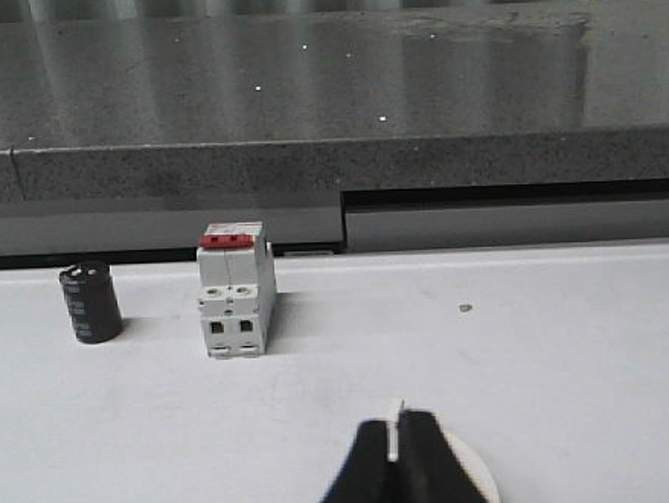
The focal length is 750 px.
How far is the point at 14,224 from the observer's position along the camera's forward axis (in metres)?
0.600

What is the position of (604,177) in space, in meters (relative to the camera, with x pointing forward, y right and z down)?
(0.538, 0.197, -0.054)

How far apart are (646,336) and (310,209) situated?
0.261 m

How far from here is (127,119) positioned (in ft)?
2.010

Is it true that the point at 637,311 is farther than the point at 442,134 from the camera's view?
No

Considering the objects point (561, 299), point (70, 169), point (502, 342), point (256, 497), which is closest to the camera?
point (256, 497)

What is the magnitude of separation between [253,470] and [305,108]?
0.326 metres

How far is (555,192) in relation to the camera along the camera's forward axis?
57.7 centimetres

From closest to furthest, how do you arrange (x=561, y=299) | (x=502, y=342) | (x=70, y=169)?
(x=502, y=342)
(x=561, y=299)
(x=70, y=169)

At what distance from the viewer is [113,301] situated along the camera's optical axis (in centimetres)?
49.6

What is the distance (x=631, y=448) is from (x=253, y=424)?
0.198 m

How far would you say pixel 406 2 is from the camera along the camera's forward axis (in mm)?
1061

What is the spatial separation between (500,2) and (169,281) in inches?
28.20

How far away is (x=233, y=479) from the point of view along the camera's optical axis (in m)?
0.373

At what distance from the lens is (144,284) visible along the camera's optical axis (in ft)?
1.863

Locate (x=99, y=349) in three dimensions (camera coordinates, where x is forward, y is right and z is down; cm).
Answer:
(48.9, -14.8, 6.3)

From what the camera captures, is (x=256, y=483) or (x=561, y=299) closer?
(x=256, y=483)

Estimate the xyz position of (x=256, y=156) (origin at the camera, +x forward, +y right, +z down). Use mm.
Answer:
(545, -55, -68)

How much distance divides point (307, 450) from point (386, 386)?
2.65 inches

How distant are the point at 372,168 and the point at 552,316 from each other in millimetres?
166

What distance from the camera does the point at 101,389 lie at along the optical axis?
0.451 meters

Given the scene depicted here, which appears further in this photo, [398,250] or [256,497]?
[398,250]

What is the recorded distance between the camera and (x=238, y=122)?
1.929ft
